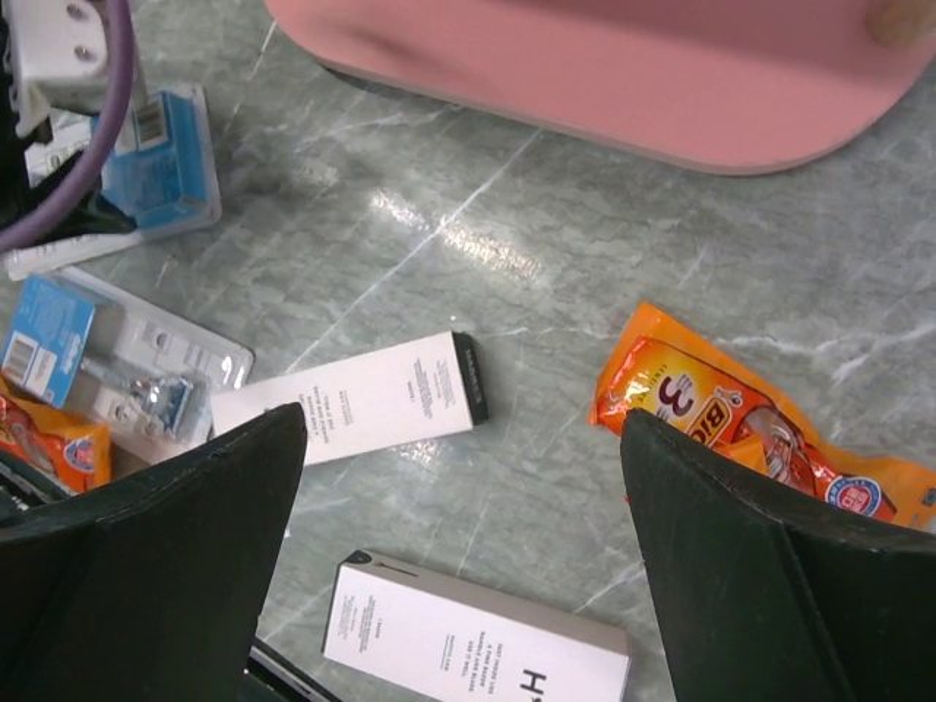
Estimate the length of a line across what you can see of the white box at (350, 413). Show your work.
Physical span ≈ 5.3 cm
Endpoints: (339, 362), (359, 452)
Span in pixels = √((359 - 339)² + (452 - 362)²) = 92 px
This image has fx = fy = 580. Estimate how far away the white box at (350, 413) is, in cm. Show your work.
Depth = focal length × physical span / span in pixels = 580 × 5.3 / 92 = 33.4 cm
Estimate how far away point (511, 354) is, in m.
0.345
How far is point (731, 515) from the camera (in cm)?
8.2
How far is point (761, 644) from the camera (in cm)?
7.4
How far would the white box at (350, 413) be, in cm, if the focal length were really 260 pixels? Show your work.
Depth = focal length × physical span / span in pixels = 260 × 5.3 / 92 = 15.0 cm
